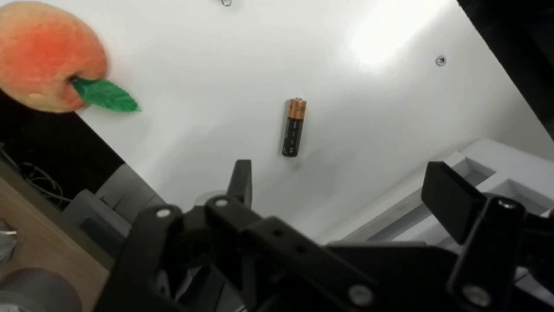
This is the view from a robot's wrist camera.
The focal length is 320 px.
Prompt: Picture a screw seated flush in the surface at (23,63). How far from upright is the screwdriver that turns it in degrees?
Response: Approximately 14 deg

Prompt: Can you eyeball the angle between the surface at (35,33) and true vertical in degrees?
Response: Approximately 54 deg

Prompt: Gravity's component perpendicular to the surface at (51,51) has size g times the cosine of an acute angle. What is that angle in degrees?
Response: Approximately 42 deg

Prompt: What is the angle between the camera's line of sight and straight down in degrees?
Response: Approximately 16 deg

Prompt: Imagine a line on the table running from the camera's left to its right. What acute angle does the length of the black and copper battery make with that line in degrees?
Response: Approximately 82 deg

